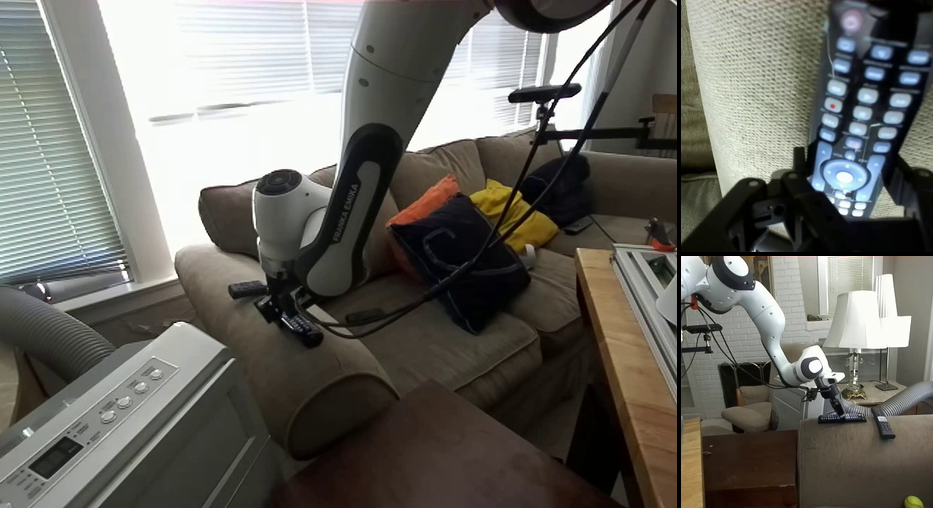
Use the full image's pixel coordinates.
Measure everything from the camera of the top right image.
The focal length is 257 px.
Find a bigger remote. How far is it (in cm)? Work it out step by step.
Location: (862, 112)
Opposite edges: (819, 68), (916, 113)
Size in the image = sqrt((916 - 819)**2 + (113 - 68)**2) = 107 px
Physical size ~ 4.9 cm
Depth = focal length * physical size / size in the image = 257 * 4.9 / 107 = 11.8 cm
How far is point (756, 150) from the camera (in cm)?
20.3
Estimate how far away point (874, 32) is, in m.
0.10
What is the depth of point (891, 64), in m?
0.10
